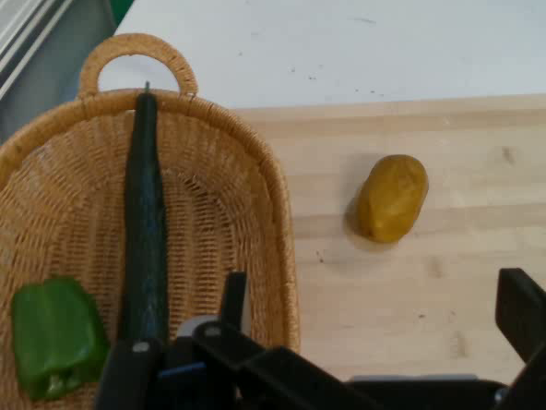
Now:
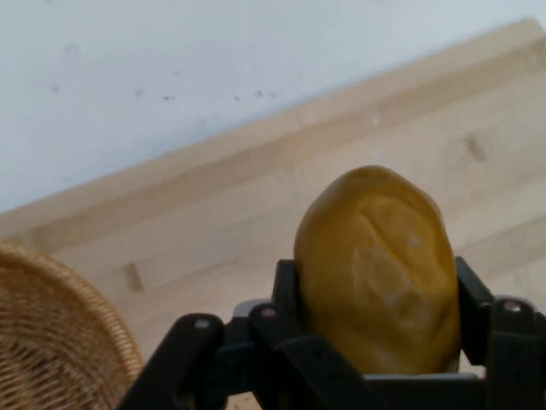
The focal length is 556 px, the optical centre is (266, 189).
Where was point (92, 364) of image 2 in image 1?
[236, 202]
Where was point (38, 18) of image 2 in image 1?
[237, 10]
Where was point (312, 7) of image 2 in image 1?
[420, 49]
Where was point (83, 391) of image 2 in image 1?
[226, 216]
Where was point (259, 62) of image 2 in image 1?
[377, 71]
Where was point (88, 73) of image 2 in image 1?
[262, 49]
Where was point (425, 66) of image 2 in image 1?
[488, 101]
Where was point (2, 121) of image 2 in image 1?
[201, 62]
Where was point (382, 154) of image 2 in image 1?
[446, 143]
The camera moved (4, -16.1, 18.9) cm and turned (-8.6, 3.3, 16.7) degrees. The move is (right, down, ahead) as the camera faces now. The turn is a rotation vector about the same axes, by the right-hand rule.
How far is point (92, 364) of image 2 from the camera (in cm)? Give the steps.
Match in image 1: (236, 202)
Lens distortion: small
Corrected for the turn = (236, 202) rotated by (8.6, -3.3, -16.7) degrees = (197, 132)
Parallax in y = 132 - 364 = -232 px
Pixels from centre = 132 - 189 = -57 px
Depth = (focal length * move down - pixels from centre * move ahead) / parallax = (556 * (-16.1) - (-57) * 18.9) / (-232) = (-8951.6 - (-1077.3)) / (-232) = -7874.3 / (-232) = 33.9 cm
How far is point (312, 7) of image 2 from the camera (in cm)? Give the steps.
Match in image 1: (420, 49)
Lens distortion: small
Corrected for the turn = (420, 49) rotated by (8.6, -3.3, -16.7) degrees = (333, -77)
Parallax in y = -77 - 7 = -84 px
Pixels from centre = -77 - 189 = -266 px
Depth = (focal length * move down - pixels from centre * move ahead) / parallax = (556 * (-16.1) - (-266) * 18.9) / (-84) = (-8951.6 - (-5027.4)) / (-84) = -3924.2 / (-84) = 46.7 cm
